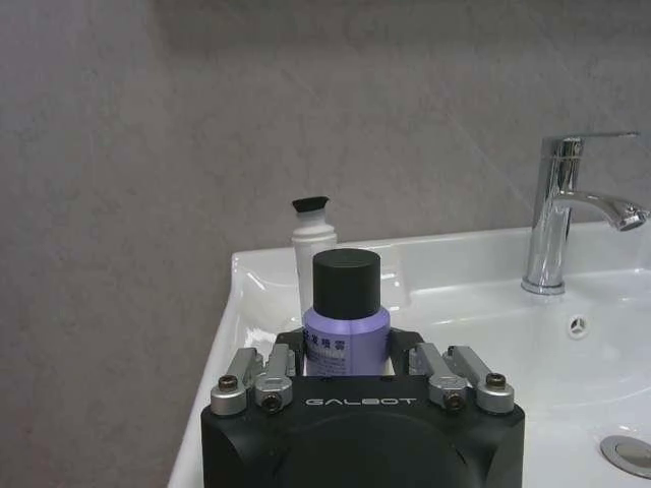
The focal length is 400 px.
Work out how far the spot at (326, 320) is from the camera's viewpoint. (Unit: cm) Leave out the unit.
20.4
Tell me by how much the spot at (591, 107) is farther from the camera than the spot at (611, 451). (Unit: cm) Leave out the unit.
13.6
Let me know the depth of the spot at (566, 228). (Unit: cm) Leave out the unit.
48.8
